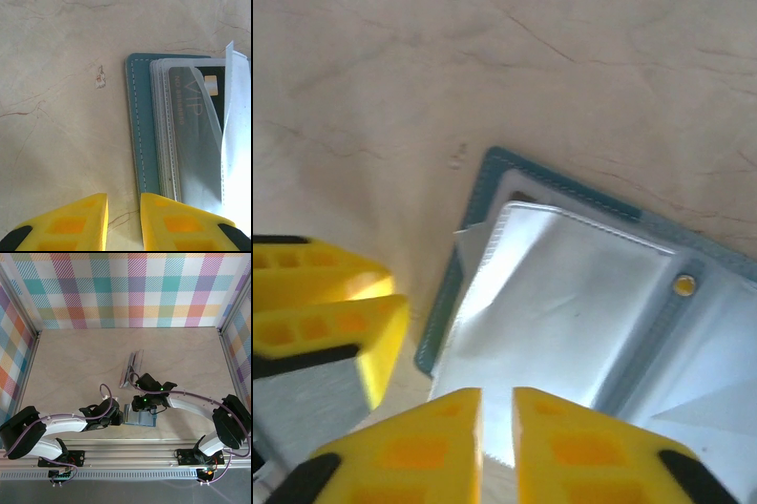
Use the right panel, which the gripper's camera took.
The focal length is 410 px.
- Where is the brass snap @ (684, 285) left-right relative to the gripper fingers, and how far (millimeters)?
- right: 57 millimeters
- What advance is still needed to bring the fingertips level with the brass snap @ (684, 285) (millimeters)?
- 39 millimeters
